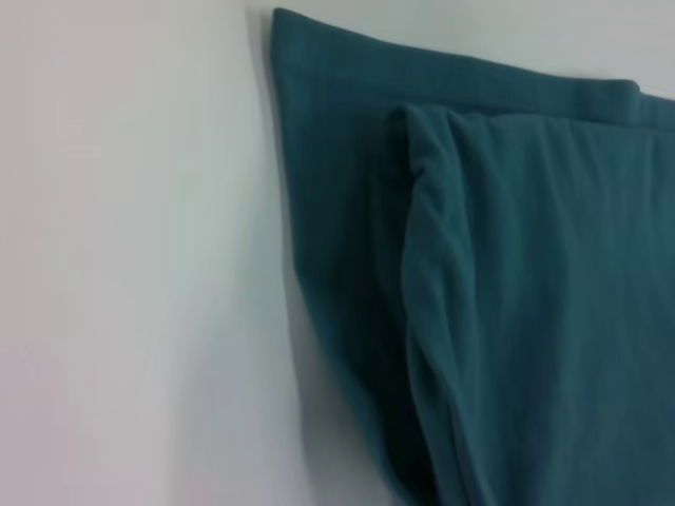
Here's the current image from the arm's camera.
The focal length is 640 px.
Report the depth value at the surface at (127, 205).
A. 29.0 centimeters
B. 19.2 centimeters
B. 19.2 centimeters
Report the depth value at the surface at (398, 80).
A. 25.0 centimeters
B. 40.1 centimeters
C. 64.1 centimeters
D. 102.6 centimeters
A. 25.0 centimeters
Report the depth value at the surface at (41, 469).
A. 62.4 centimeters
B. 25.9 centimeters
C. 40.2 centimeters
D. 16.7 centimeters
D. 16.7 centimeters
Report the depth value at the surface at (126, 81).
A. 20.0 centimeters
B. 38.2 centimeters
A. 20.0 centimeters
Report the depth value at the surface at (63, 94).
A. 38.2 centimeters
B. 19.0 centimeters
B. 19.0 centimeters
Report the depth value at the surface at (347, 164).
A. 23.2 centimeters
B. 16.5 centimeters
A. 23.2 centimeters
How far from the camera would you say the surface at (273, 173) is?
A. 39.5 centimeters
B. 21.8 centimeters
B. 21.8 centimeters
